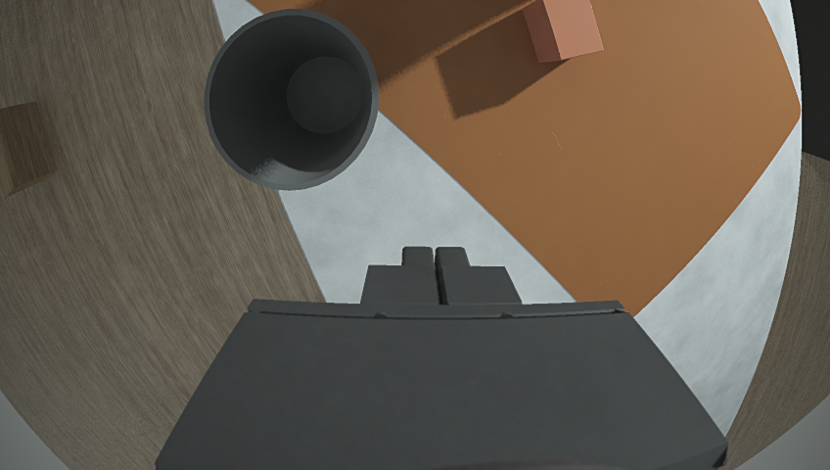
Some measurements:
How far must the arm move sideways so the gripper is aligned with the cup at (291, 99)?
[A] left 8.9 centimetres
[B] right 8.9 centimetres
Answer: [A] left 8.9 centimetres
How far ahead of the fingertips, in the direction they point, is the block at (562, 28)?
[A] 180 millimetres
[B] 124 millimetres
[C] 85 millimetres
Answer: [C] 85 millimetres
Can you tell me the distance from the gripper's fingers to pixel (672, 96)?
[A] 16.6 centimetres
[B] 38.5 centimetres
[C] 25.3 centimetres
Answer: [C] 25.3 centimetres
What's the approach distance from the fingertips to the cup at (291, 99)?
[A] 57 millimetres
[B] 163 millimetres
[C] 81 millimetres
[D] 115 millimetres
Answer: [D] 115 millimetres
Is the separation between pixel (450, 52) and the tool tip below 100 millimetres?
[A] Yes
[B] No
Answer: [B] No
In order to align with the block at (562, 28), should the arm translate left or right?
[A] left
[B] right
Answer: [B] right
